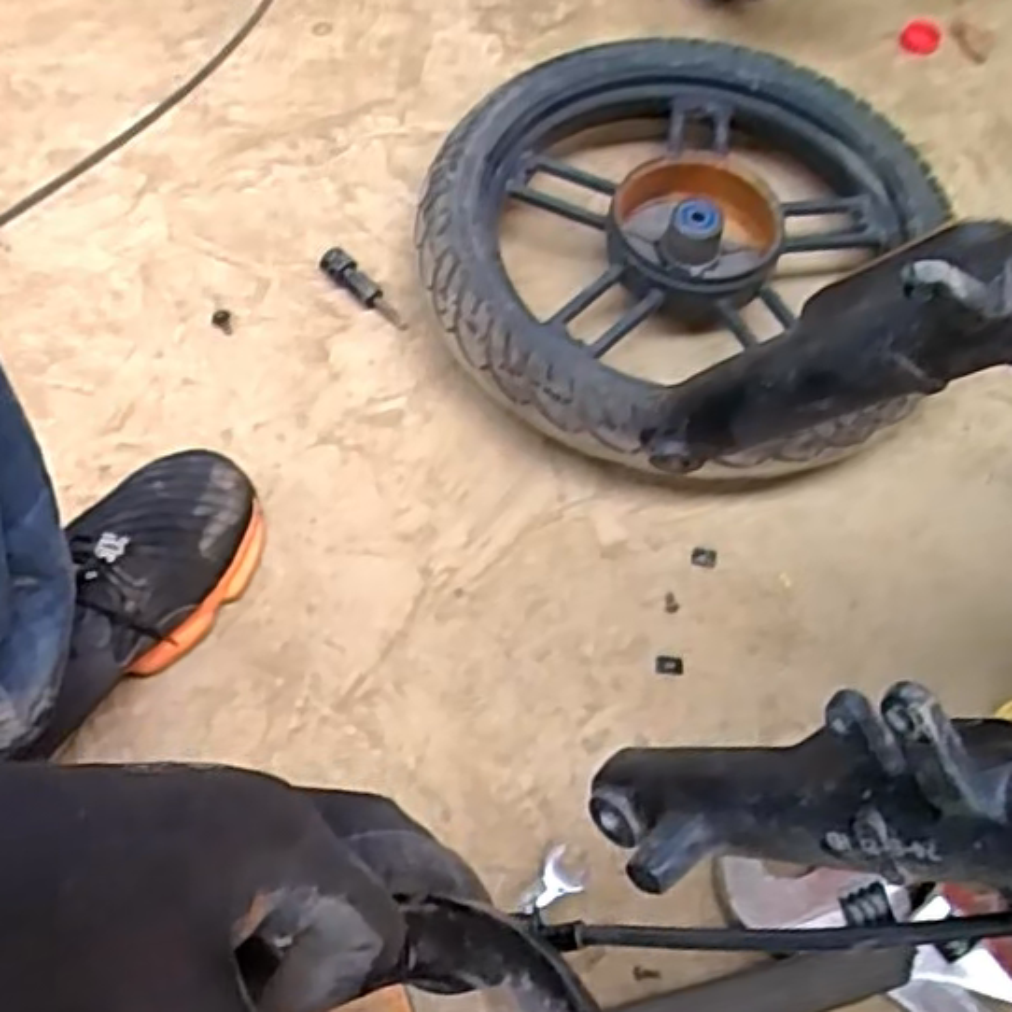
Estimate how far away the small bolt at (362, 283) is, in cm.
78.2
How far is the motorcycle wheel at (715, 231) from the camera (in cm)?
76.3
